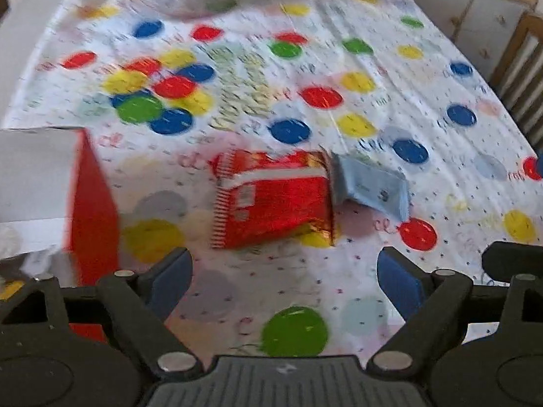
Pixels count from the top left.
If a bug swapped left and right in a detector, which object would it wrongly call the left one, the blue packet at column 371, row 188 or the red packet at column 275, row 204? the blue packet
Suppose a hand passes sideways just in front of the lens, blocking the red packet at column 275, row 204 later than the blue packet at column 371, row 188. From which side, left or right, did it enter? right
